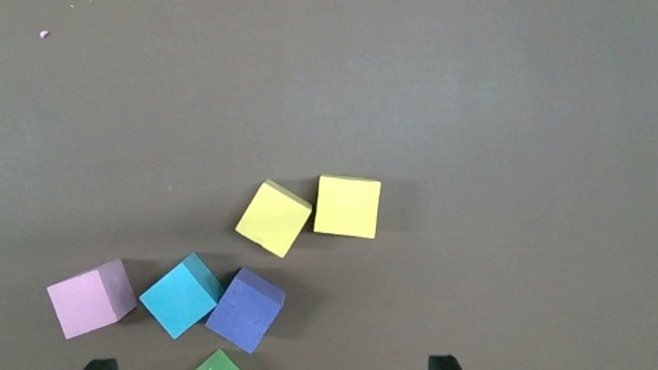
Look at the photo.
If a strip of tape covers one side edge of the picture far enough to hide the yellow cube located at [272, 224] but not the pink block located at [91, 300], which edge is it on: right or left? right
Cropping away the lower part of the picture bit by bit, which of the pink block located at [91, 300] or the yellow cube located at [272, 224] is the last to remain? the yellow cube
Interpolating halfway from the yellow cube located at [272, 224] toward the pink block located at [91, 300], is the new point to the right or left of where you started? left
